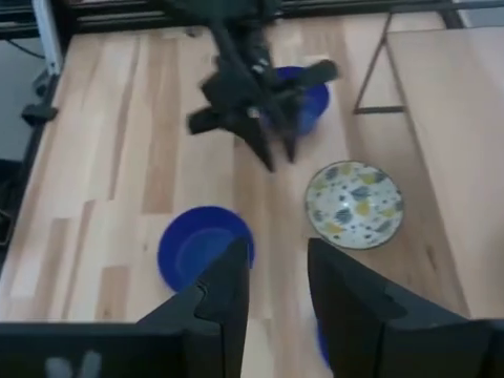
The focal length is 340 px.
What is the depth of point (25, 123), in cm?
57.1
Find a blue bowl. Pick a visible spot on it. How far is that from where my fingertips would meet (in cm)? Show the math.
Where the fingertips would meet: pixel (279, 248), depth ≈ 10.9 cm
Blue bowl: pixel (198, 235), depth ≈ 45.6 cm
Ahead = object depth − fingertip depth = 45.6 − 10.9 = 34.7 cm
Right of the fingertips ≈ -7.4 cm
Down from the fingertips ≈ 4.2 cm
Distance = √(ahead² + right² + down²) = √(34.7² + (-7.4)² + 4.2²) = 35.7 cm
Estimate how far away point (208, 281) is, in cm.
7.4
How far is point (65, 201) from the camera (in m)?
0.50
